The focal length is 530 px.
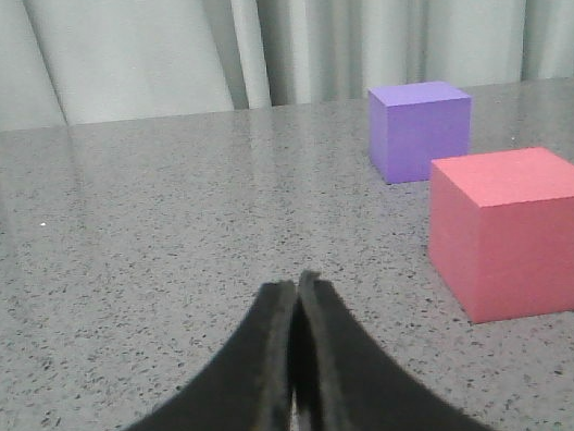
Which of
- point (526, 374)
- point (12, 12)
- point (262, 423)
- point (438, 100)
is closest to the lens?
point (262, 423)

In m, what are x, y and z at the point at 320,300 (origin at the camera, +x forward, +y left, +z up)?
(0.106, -0.007, -0.017)

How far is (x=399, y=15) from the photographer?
604 mm

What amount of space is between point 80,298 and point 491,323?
0.685ft

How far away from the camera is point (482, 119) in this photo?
521 millimetres

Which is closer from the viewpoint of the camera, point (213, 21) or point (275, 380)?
point (275, 380)

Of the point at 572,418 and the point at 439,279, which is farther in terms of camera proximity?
the point at 439,279

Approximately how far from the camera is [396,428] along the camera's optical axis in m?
0.07

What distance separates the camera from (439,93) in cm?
38.9

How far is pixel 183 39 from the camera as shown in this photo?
59.3cm

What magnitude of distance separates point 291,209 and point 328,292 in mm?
260

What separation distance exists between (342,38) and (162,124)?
237 mm

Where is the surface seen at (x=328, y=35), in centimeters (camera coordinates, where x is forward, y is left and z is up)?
(62.5, -5.0, 21.3)

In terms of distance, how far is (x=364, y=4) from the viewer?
60.6cm

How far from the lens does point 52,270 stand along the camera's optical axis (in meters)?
0.32

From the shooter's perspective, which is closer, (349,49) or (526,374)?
(526,374)

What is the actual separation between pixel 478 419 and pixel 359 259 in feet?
0.39

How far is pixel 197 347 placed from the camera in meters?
0.25

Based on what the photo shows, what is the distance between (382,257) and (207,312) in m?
0.10

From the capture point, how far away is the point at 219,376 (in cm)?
7.9

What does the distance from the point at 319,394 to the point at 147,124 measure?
56.3 cm

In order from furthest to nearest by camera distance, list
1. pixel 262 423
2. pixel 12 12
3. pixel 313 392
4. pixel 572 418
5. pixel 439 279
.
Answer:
pixel 12 12, pixel 439 279, pixel 572 418, pixel 313 392, pixel 262 423

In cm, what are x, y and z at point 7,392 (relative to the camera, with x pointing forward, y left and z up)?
(23.2, 11.8, -7.4)
